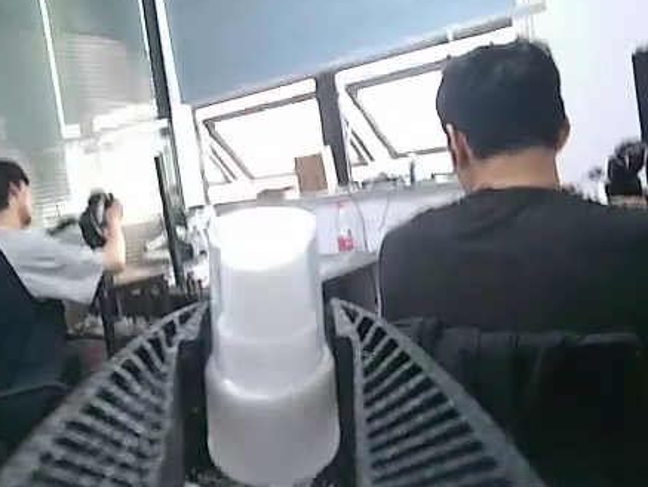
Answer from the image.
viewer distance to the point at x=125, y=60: 3509 millimeters.
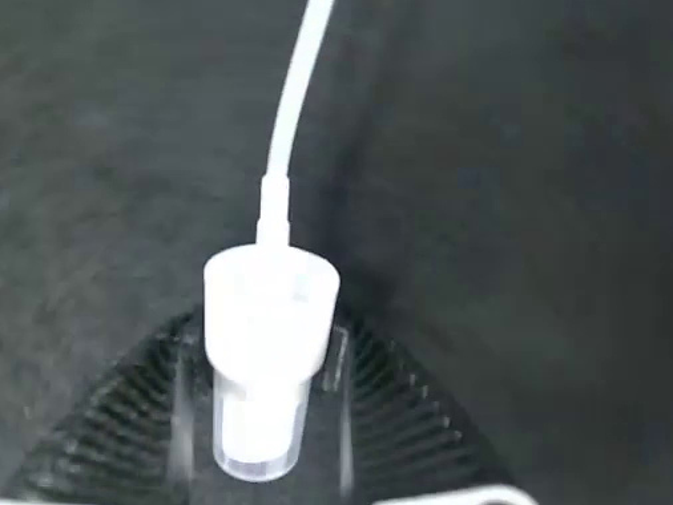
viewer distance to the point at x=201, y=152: 129 millimeters.
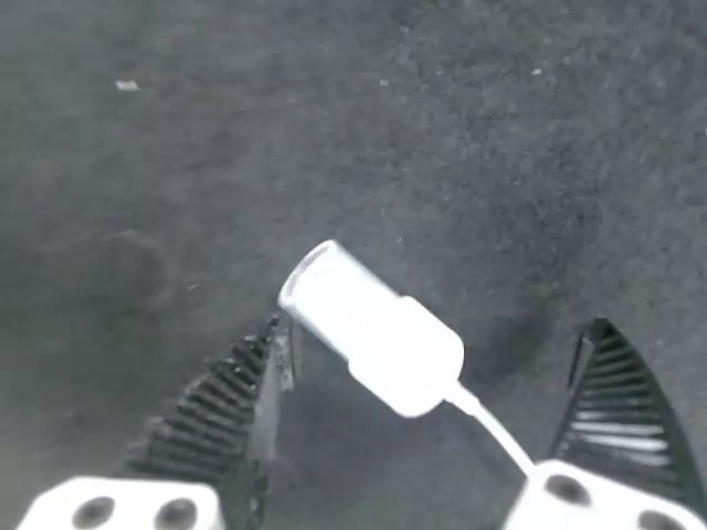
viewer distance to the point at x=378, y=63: 115 millimeters.
